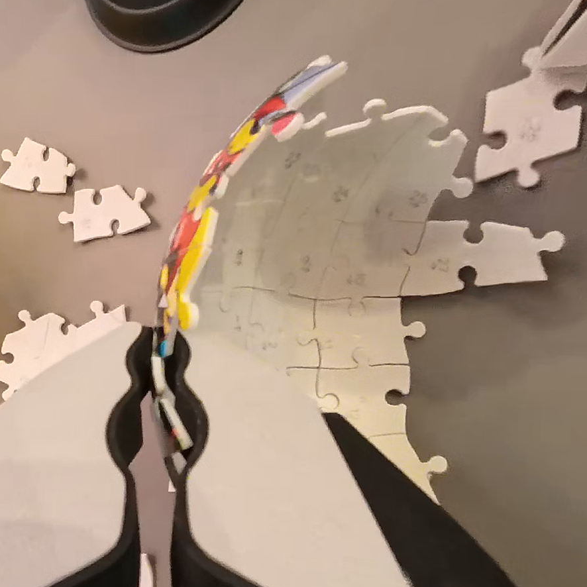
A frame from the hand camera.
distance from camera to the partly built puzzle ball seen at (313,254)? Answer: Roughly 18.9 centimeters.
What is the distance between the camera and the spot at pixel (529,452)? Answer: Roughly 18.9 centimeters.
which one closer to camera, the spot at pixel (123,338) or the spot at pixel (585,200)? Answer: The spot at pixel (123,338).
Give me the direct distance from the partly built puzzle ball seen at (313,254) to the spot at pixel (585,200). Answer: Roughly 8.0 centimeters.
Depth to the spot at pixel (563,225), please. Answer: Roughly 19.4 centimeters.
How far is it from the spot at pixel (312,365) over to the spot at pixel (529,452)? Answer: Roughly 7.2 centimeters.
